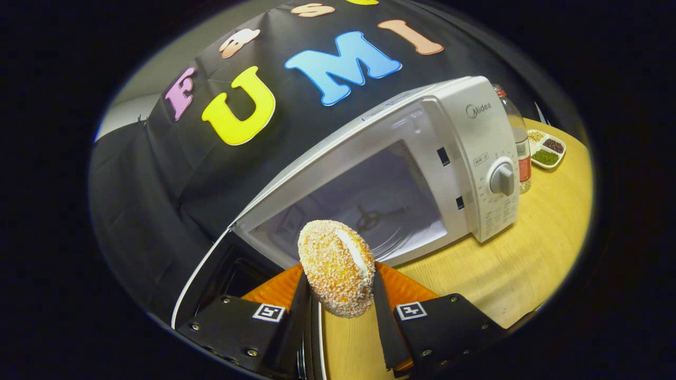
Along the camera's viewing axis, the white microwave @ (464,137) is 10.9cm out.
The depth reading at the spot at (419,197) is 29.8cm.
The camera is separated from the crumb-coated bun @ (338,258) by 11.2cm.
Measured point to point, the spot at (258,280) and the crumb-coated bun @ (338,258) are 16.2cm apart.
